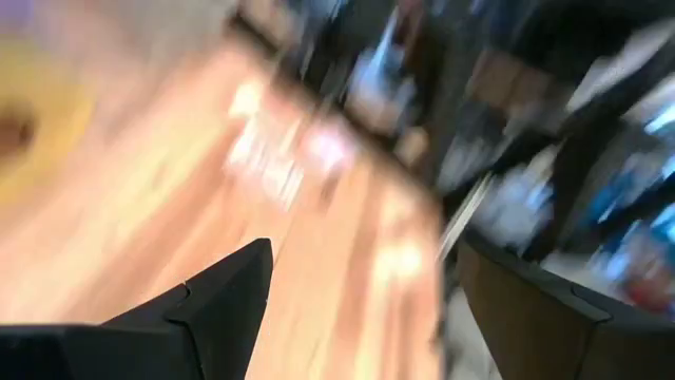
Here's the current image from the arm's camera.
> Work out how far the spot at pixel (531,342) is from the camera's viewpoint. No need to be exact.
3 in
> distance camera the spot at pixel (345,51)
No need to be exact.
22 in
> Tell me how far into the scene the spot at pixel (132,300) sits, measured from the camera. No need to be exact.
10 in
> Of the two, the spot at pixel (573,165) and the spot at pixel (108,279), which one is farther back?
The spot at pixel (108,279)
